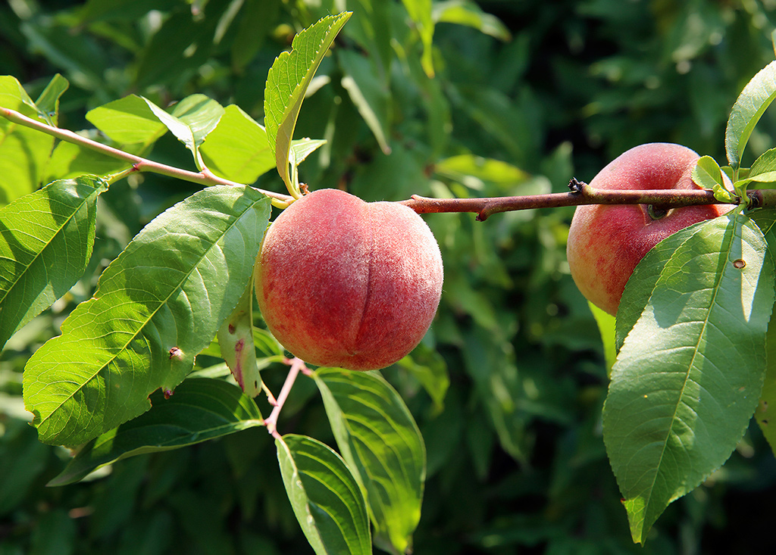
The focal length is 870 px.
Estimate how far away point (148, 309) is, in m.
0.280
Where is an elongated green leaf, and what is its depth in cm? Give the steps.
Position in the image: (147, 316)
Opposite edges: (39, 437), (258, 193)
Apparent size = sqrt((258 - 39)^2 + (437 - 193)^2) = 328 px
True size: about 10.6 cm
Distance from the camera = focal length * true size / apparent size = 870 * 10.6 / 328 = 28.1 cm
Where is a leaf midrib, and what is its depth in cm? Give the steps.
Position in the image: (693, 361)
Opposite edges: (644, 512), (737, 219)
Apparent size = sqrt((737 - 644)^2 + (512 - 219)^2) = 307 px
True size: about 9.9 cm
Distance from the camera = focal length * true size / apparent size = 870 * 9.9 / 307 = 28.1 cm
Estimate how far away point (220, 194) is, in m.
0.293
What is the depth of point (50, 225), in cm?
29.4
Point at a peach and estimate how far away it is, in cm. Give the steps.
Position in the image: (348, 281)
Opposite edges: (258, 259), (438, 300)
Apparent size = sqrt((438 - 258)^2 + (300 - 259)^2) = 185 px
True size: about 6.4 cm
Distance from the camera = focal length * true size / apparent size = 870 * 6.4 / 185 = 30.1 cm
